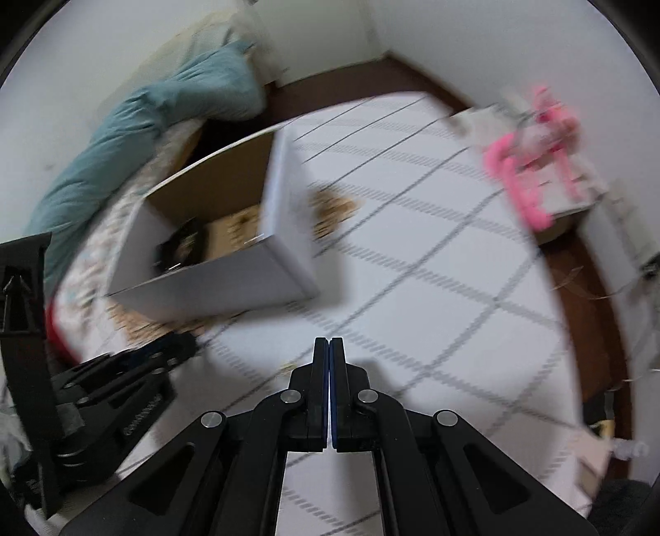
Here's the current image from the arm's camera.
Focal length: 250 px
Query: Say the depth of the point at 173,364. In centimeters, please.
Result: 14.8cm
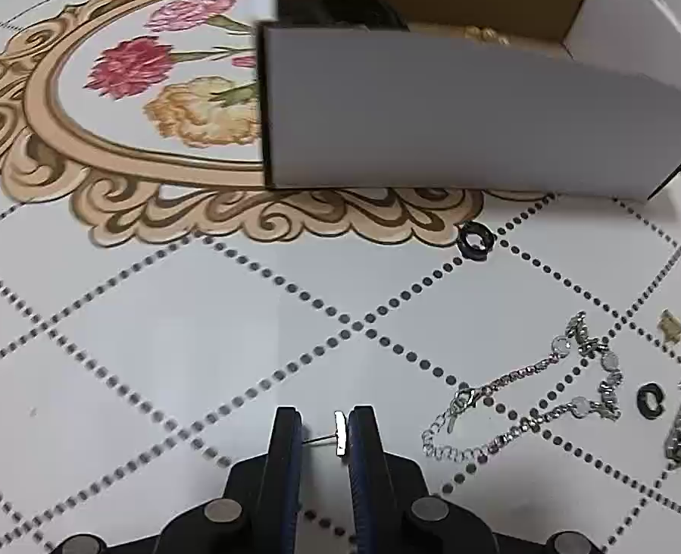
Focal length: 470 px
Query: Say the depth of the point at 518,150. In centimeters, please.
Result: 15.3cm
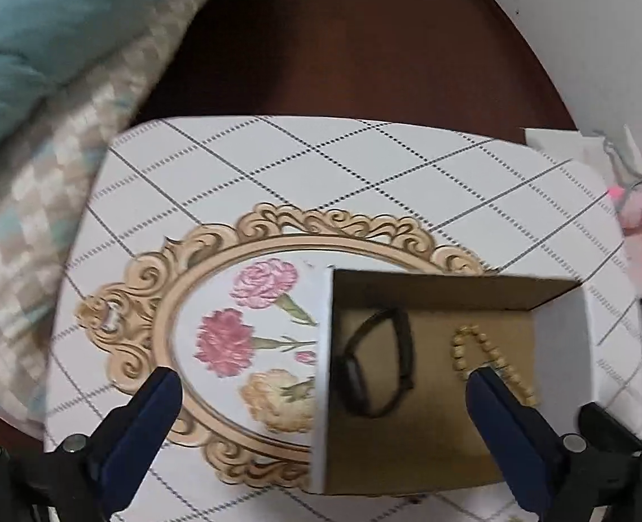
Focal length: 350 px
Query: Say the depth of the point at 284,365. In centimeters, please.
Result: 23.0cm
